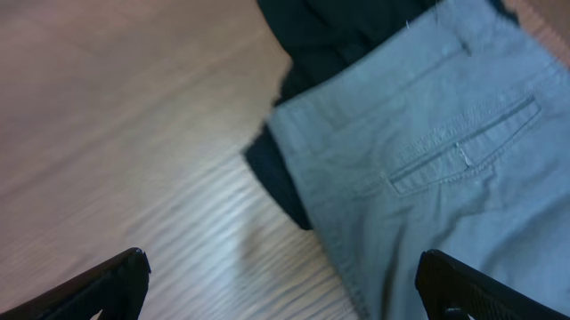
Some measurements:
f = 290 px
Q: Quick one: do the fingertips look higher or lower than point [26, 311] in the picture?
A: higher
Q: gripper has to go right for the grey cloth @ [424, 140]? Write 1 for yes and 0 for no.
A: 1
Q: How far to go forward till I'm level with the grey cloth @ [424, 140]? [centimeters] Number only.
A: 15.4
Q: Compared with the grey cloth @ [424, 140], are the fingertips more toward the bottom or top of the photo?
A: bottom
